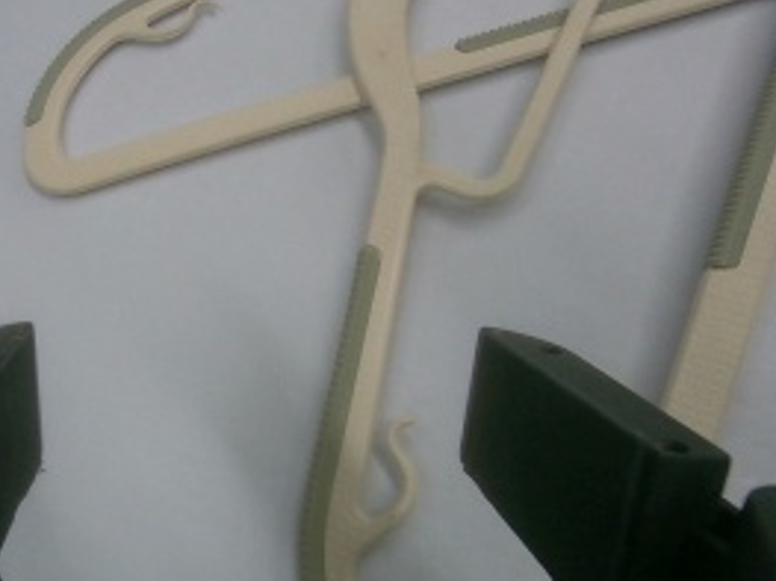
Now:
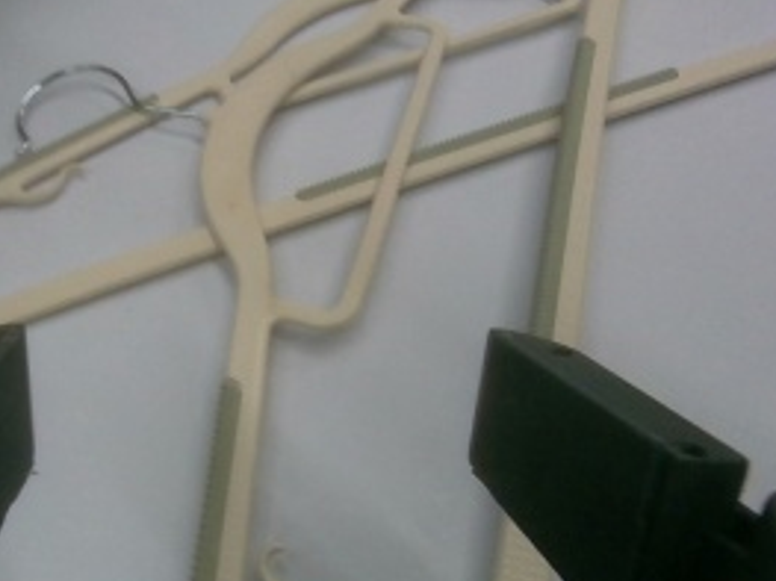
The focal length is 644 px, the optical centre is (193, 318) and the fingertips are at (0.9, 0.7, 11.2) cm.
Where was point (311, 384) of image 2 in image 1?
[457, 258]
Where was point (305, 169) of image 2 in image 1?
[471, 14]
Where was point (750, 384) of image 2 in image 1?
out of view
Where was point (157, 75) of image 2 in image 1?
out of view
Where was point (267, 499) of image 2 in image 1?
[398, 375]
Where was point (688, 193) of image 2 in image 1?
out of view
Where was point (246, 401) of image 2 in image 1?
[384, 271]
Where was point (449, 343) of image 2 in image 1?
[621, 227]
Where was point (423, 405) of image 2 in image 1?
[580, 289]
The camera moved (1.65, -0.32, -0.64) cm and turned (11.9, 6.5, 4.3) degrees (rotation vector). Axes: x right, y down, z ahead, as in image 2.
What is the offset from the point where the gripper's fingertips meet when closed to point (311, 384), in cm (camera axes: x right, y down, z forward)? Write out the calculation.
Same point in image 1: (457, 258)
Lens distortion: small
Without the rotation = (457, 258) rotated by (-11.9, -6.5, -4.3) degrees = (375, 376)
Disparity in x = 375 - 311 = 64 px
Pixels from centre = 375 - 193 = 182 px
Depth = (focal length × move right - pixels from centre × move ahead) / disparity = (644 × 1.65 - 182 × (-0.64)) / 64 = (1062.6 - (-116.48)) / 64 = 1179.08 / 64 = 18.4 cm
Right of the camera = (x - centre x) × depth / focal length = (311 - 193) × 18.4 / 644 = 3.4 cm
Down from the camera = (y - centre y) × depth / focal length = (384 - 318) × 18.4 / 644 = 1.9 cm
From the fingertips = (right, down, depth) - fingertips = (3.4, 1.9, 18.4) - (0.9, 0.7, 11.2) = (2.5, 1.2, 7.2) cm
Between the fingers? no
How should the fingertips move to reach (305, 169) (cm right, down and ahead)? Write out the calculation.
Same point in image 1: (471, 14)
Lens distortion: small
Without the rotation = (471, 14) rotated by (-11.9, -6.5, -4.3) degrees = (356, 158)
Disparity in x = 356 - 305 = 51 px
Pixels from centre = 356 - 193 = 163 px
Depth = (focal length × move right - pixels from centre × move ahead) / disparity = (644 × 1.65 - 163 × (-0.64)) / 51 = (1062.6 - (-104.32)) / 51 = 1166.92 / 51 = 22.9 cm
Right of the camera = (x - centre x) × depth / focal length = (305 - 193) × 22.9 / 644 = 4.0 cm
Down from the camera = (y - centre y) × depth / focal length = (169 - 318) × 22.9 / 644 = -5.3 cm
From the fingertips = (right, down, depth) - fingertips = (4.0, -5.3, 22.9) - (0.9, 0.7, 11.2) = (3.1, -6.0, 11.7) cm
Between the fingers? no
